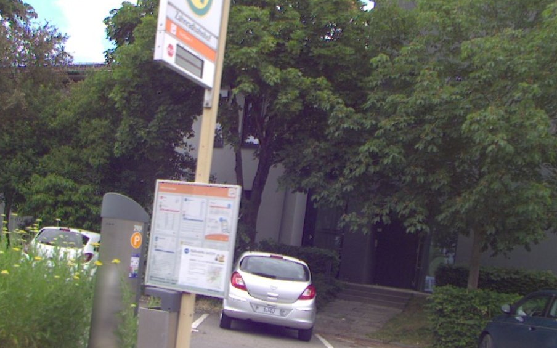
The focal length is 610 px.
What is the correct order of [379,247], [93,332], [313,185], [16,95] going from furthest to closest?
[379,247], [16,95], [313,185], [93,332]

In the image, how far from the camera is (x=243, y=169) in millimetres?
22370

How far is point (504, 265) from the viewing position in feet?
61.1

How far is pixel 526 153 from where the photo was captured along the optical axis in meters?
11.2

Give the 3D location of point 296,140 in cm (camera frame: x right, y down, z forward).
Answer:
(45, -87, 1741)

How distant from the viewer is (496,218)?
39.0 ft

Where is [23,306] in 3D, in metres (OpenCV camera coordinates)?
(-2.34, 1.15, 5.28)

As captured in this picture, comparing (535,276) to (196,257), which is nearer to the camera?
(196,257)

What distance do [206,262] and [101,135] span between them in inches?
545

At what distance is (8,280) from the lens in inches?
213

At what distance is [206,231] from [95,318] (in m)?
2.16

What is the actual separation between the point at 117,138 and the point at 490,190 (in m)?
10.6

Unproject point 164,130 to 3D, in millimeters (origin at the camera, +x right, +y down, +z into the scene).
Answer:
(-2800, -1012, 14929)

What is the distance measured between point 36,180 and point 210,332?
33.1 ft

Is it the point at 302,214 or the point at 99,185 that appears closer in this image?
the point at 99,185

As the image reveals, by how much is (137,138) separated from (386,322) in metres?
7.80

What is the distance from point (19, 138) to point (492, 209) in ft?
45.7

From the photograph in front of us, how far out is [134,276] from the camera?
565 centimetres

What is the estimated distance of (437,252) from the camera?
2170cm

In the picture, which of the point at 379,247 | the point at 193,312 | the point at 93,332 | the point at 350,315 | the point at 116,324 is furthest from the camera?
the point at 379,247

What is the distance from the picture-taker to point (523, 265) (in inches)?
727

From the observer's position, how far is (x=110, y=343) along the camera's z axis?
5.46m

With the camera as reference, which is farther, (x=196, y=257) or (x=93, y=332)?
(x=93, y=332)
